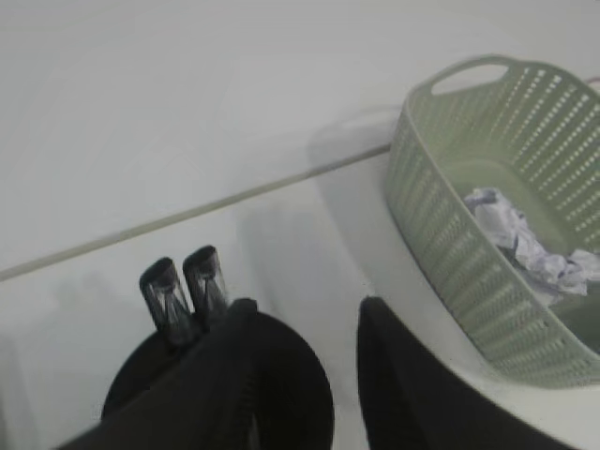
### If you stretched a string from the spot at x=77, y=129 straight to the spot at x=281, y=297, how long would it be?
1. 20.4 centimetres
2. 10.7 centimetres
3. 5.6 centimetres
1. 20.4 centimetres

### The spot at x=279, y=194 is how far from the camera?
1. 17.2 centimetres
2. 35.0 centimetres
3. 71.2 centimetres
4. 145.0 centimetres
2. 35.0 centimetres

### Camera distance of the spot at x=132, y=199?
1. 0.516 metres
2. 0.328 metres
2. 0.328 metres

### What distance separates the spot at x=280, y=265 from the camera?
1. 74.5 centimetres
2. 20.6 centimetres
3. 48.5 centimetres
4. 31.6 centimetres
4. 31.6 centimetres

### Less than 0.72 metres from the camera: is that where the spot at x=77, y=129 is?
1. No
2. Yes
2. Yes

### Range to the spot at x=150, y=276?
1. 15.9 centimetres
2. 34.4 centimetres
1. 15.9 centimetres

